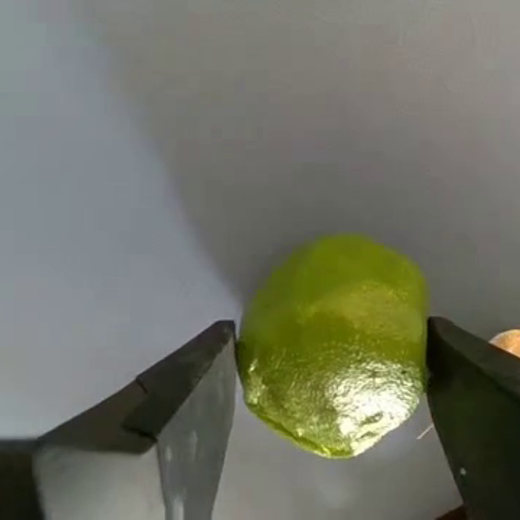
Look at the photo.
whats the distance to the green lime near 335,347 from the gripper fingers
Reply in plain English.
The distance from the fingertips to the green lime near 335,347 is 14 mm.
